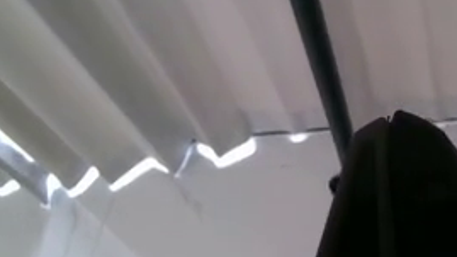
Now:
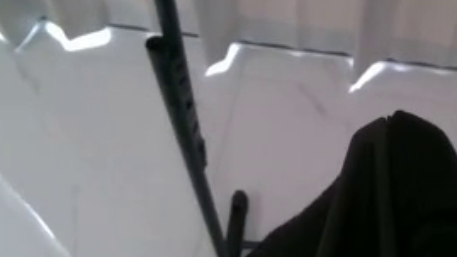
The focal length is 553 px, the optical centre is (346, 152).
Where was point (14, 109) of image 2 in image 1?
[183, 234]
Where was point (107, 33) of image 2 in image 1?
[253, 143]
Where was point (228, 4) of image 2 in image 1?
[363, 93]
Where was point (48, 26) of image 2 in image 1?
[199, 147]
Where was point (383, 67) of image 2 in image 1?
out of view
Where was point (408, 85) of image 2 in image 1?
out of view
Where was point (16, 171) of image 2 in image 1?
out of view
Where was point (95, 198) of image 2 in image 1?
out of view
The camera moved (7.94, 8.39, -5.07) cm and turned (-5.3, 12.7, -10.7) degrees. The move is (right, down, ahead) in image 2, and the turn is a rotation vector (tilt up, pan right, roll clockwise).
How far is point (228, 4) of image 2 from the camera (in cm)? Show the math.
Same point in image 1: (363, 93)
Lens distortion: small
With the camera's turn undone = (363, 93) rotated by (5.3, -12.7, 10.7) degrees = (255, 32)
Parallax in y = 32 - 4 = 28 px
Pixels from centre = 32 - 152 = -120 px
Depth = (focal length * move down - pixels from centre * move ahead) / parallax = (553 * 8.39 - (-120) * (-5.07)) / 28 = (4639.67 - 608.4) / 28 = 4031.27 / 28 = 144.0 cm
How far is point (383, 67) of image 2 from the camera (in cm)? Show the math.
Same point in image 1: out of view, so can't triangulate
Depth by eye ≈ 156.8 cm
